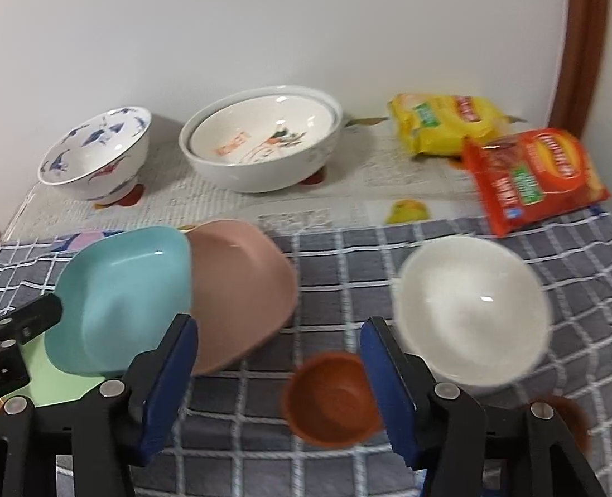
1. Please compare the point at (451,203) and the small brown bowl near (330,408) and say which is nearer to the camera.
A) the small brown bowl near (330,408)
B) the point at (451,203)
A
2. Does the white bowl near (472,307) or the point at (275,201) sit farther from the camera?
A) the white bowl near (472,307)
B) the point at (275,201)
B
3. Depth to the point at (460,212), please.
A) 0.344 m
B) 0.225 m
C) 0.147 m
A
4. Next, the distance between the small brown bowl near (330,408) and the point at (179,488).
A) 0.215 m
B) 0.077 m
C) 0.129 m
C
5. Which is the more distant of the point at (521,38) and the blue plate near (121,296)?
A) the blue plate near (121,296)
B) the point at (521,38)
B
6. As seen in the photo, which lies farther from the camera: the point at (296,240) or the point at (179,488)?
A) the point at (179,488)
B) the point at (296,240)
B
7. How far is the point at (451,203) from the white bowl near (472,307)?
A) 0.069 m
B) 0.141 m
B
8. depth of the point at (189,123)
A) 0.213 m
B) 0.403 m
B
